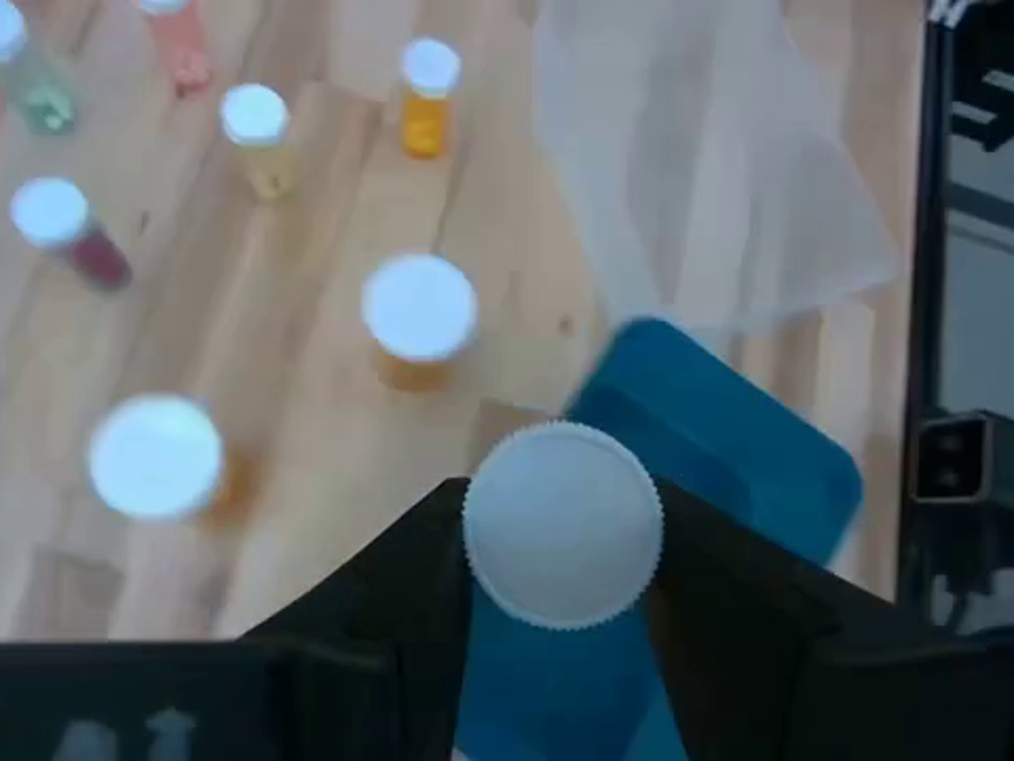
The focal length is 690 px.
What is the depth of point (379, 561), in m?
0.075
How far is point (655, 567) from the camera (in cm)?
9.0
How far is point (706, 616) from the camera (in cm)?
7.5
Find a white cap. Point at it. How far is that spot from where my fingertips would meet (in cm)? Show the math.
Where the fingertips would meet: at (549, 507), depth ≈ 11.0 cm
White cap: at (157, 440), depth ≈ 24.7 cm
Ahead = object depth − fingertip depth = 24.7 − 11.0 = 13.7 cm
Right of the fingertips ≈ -12.9 cm
Down from the fingertips ≈ 0.0 cm
Total distance = √(ahead² + right² + down²) = √(13.7² + (-12.9)² + 0.0²) = 18.8 cm
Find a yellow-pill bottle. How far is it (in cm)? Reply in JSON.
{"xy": [256, 119], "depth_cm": 29.0}
